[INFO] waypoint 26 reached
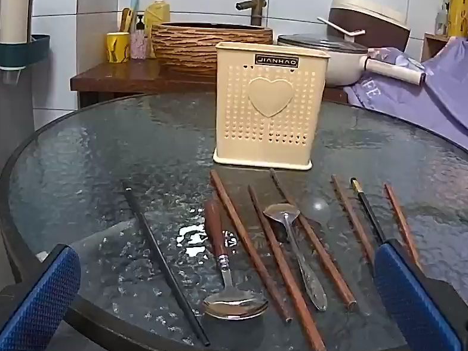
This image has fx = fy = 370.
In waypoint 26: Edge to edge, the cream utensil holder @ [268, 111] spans 13.1 cm.
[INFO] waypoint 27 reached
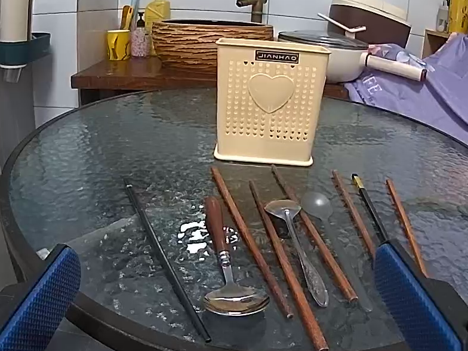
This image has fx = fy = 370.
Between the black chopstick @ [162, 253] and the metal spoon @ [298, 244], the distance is 12.0 cm.
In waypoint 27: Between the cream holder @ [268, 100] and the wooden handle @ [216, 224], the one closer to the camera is the wooden handle.
